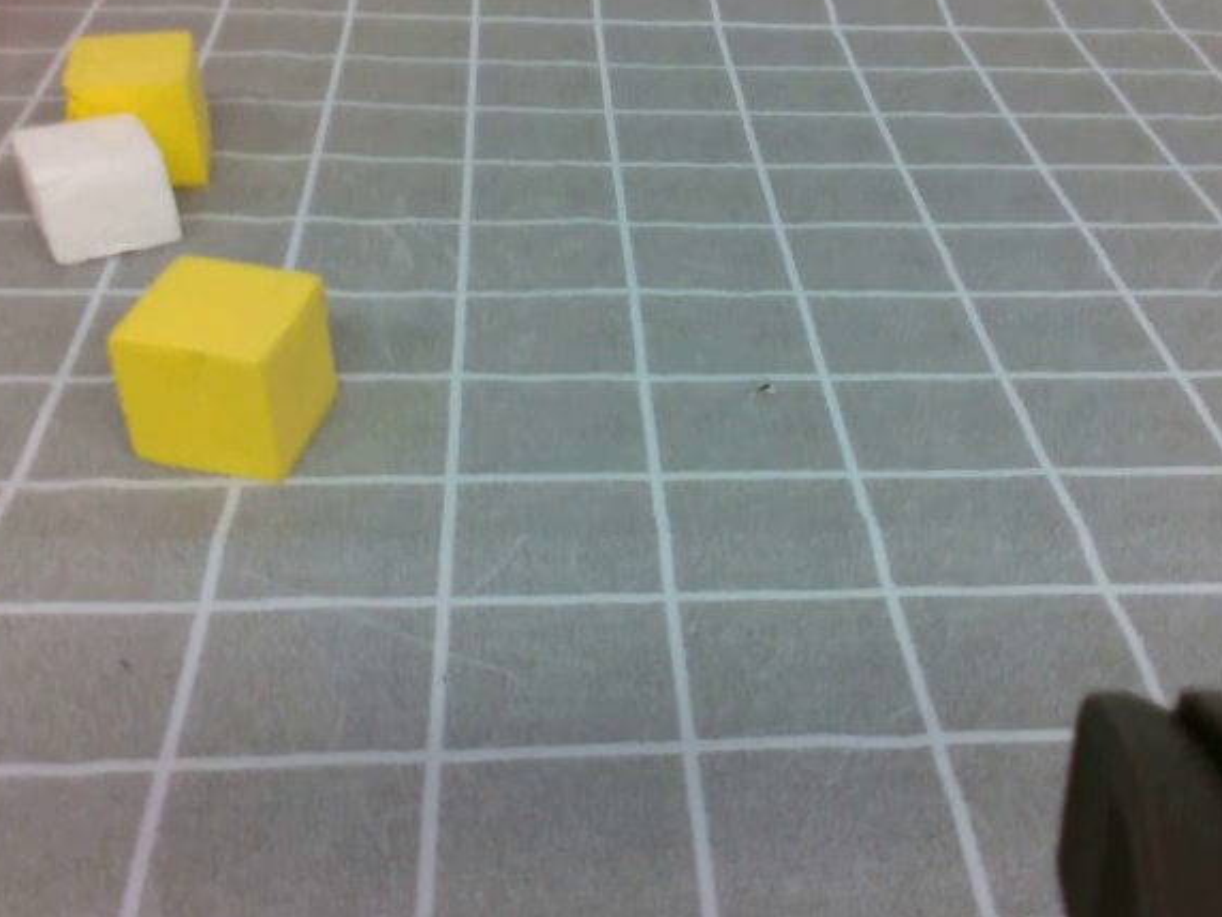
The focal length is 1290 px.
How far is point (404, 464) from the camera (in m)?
0.31
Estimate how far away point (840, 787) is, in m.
0.24
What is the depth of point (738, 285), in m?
0.38
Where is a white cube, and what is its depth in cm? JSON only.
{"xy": [95, 180], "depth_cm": 35.9}
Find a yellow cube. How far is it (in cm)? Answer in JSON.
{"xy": [223, 368], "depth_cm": 28.1}
